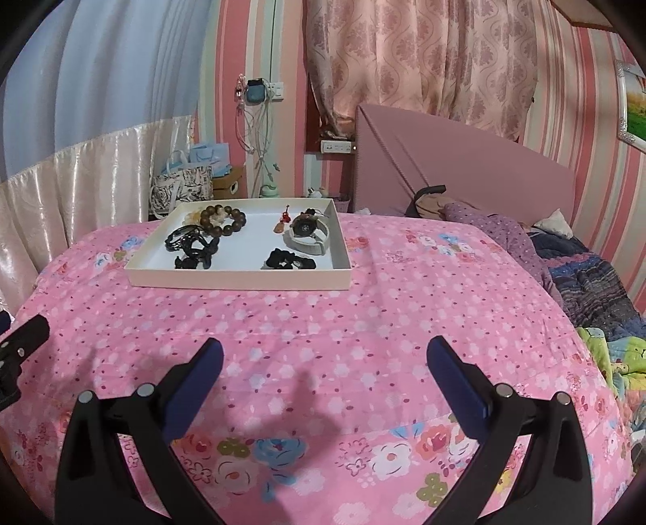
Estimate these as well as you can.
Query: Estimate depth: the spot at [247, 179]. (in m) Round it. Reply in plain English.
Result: I'd say 1.16 metres.
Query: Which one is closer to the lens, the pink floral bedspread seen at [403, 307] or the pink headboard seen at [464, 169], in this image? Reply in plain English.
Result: That would be the pink floral bedspread.
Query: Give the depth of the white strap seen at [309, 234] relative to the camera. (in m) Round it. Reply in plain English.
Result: I'd say 0.42 metres.
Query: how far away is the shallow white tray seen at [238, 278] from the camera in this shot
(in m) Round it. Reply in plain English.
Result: Around 0.30 metres.
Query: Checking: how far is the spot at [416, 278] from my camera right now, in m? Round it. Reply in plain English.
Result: 0.34 metres.
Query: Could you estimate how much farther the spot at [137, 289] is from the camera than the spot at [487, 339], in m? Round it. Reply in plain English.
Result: Estimated 0.05 metres.
